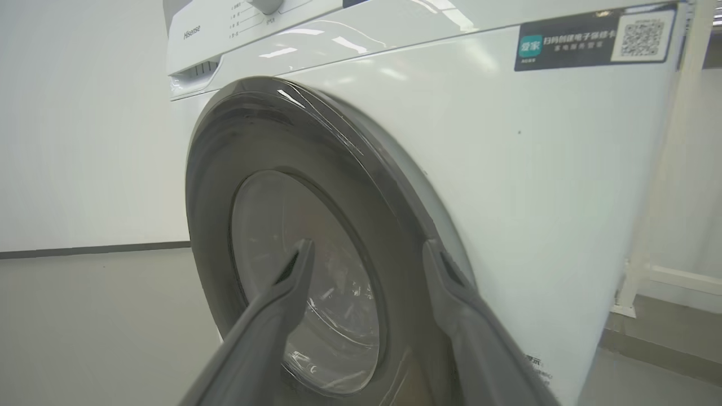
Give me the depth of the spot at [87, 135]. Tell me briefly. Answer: That's 126.1 centimeters.
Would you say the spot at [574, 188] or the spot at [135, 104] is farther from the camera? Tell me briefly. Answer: I'd go with the spot at [135, 104].
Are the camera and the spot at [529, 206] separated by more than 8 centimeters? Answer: Yep.
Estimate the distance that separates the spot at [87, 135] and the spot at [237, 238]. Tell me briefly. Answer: Just about 143.9 centimeters.
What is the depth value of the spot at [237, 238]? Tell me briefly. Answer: Depth: 42.7 centimeters.
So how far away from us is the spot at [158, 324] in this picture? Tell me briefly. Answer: About 91.3 centimeters.
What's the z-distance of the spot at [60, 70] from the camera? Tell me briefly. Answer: Its depth is about 115.7 centimeters.
